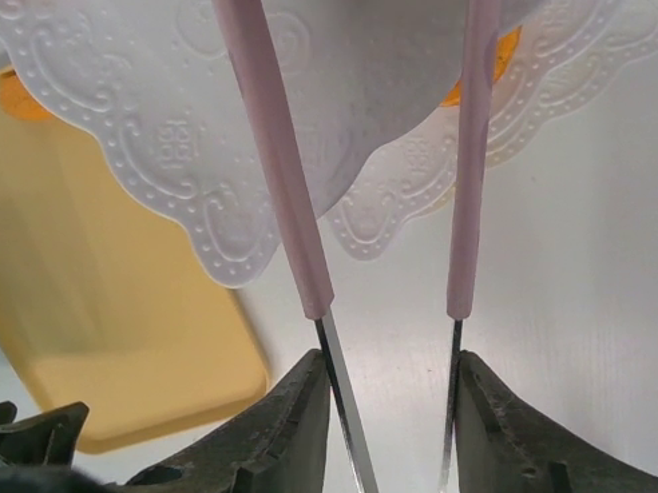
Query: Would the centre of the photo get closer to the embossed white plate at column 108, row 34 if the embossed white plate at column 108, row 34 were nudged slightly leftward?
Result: No.
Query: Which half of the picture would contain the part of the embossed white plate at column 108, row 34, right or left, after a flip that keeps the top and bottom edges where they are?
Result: Right.
